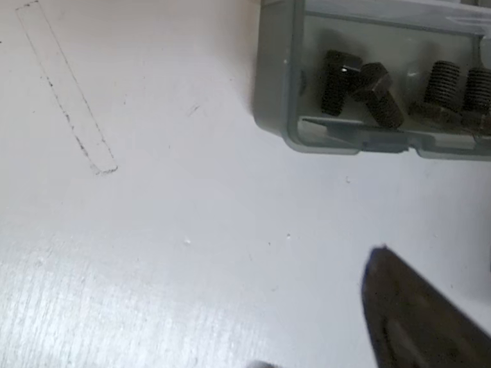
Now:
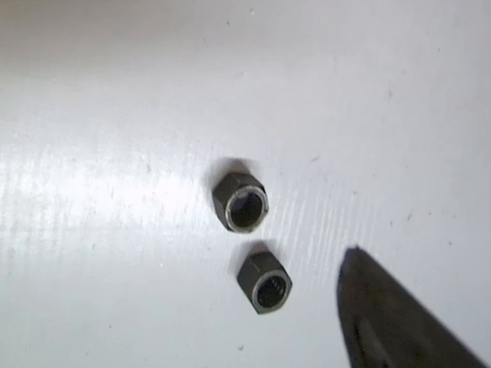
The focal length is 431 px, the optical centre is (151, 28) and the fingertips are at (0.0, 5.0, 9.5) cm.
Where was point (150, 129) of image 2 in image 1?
[201, 326]
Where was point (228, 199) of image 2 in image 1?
out of view
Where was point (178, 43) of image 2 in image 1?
[228, 256]
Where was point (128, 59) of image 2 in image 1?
[190, 265]
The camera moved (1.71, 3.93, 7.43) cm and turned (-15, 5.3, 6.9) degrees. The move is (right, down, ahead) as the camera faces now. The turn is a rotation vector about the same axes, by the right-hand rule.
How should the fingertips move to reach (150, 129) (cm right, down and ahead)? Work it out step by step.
In image 1: (201, 326)
Lens distortion: small, but non-square pixels can throw off triangulation
Estimated depth ~ 17.5 cm
Right of the camera ~ 0.0 cm
Down from the camera ~ 3.8 cm
From the fingertips = (right, down, depth) - fingertips = (0.0, 3.8, 17.5) - (0.0, 5.0, 9.5) = (0.0, -1.2, 8.0) cm
Between the fingers? no
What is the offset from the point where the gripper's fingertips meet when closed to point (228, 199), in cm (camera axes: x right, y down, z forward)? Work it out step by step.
In image 1: out of view, so can't triangulate
Estimated depth ~ 17.8 cm
Right of the camera ~ 3.2 cm
Down from the camera ~ 6.6 cm
From the fingertips = (right, down, depth) - fingertips = (3.2, 6.6, 17.8) - (0.0, 5.0, 9.5) = (3.2, 1.6, 8.3) cm
Between the fingers? no
